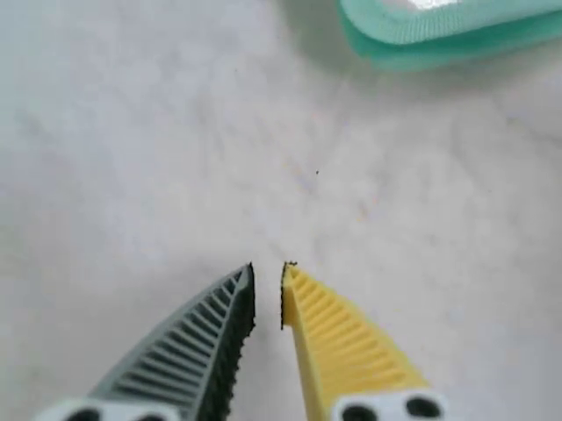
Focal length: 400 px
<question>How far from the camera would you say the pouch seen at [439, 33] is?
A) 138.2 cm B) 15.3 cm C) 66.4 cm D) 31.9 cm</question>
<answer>B) 15.3 cm</answer>
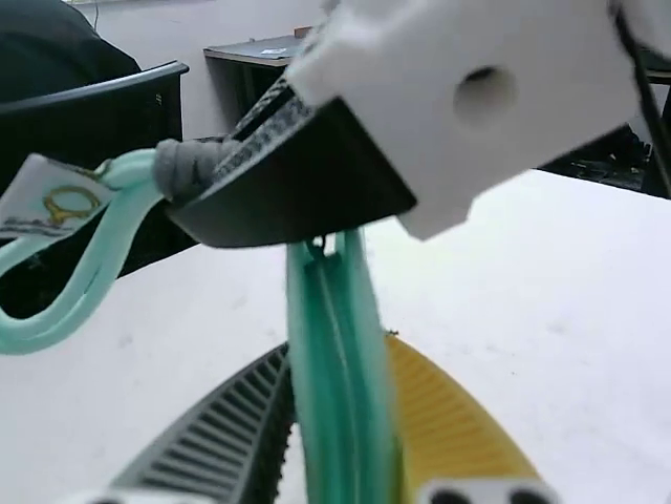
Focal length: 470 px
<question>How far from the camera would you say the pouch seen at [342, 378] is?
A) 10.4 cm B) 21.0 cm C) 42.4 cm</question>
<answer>A) 10.4 cm</answer>
